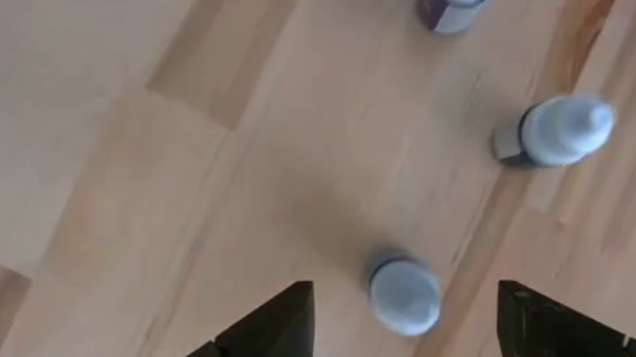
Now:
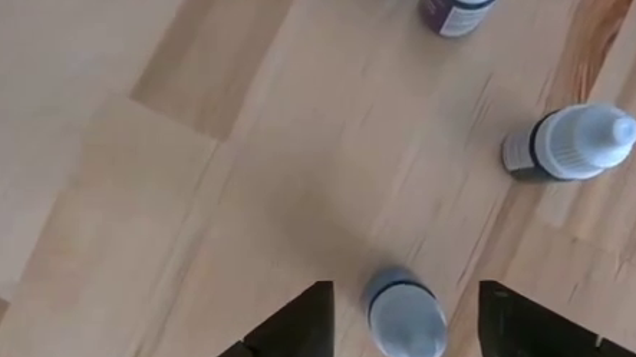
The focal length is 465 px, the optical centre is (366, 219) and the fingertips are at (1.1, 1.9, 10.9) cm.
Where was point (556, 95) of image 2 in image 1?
[543, 88]
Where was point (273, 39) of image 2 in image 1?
[280, 34]
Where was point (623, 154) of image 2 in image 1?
[601, 139]
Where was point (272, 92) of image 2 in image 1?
[278, 85]
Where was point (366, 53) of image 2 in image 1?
[366, 49]
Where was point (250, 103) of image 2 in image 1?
[258, 95]
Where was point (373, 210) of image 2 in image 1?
[373, 196]
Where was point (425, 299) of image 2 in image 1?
[421, 275]
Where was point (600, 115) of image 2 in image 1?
[581, 104]
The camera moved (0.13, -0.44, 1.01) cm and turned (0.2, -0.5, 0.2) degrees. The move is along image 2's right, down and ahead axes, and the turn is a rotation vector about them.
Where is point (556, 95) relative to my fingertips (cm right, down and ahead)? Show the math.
Same point in image 1: (543, 88)
Lens distortion: small
With the camera's turn undone = (543, 88) rotated by (-0.2, 0.5, -0.2) degrees = (547, 89)
Disparity in x = 547 - 556 = -9 px, too small to triangulate
Depth by eye ~ 14.1 cm
Right of the camera = (x - centre x) * depth / focal length = (556 - 366) * 14.1 / 465 = 5.8 cm
Down from the camera = (y - centre y) * depth / focal length = (95 - 219) * 14.1 / 465 = -3.8 cm
From the fingertips = (right, down, depth) - fingertips = (5.8, -3.8, 14.1) - (1.1, 1.9, 10.9) = (4.7, -5.7, 3.2) cm
Between the fingers? no
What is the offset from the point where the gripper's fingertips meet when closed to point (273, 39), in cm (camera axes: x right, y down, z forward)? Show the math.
Same point in image 1: (280, 34)
Lens distortion: small
With the camera's turn undone = (280, 34) rotated by (-0.2, 0.5, -0.2) degrees = (284, 36)
Disparity in x = 284 - 273 = 11 px
Pixels from centre = 284 - 366 = -82 px
Depth = (focal length * move right - pixels from centre * move ahead) / disparity = (465 * 0.13 - (-82) * 1.01) / 11 = (60.45 - (-82.82)) / 11 = 143.27 / 11 = 13.0 cm
Right of the camera = (x - centre x) * depth / focal length = (273 - 366) * 13.0 / 465 = -2.6 cm
Down from the camera = (y - centre y) * depth / focal length = (39 - 219) * 13.0 / 465 = -5.0 cm
From the fingertips = (right, down, depth) - fingertips = (-2.6, -5.0, 13.0) - (1.1, 1.9, 10.9) = (-3.7, -6.9, 2.1) cm
Between the fingers? no
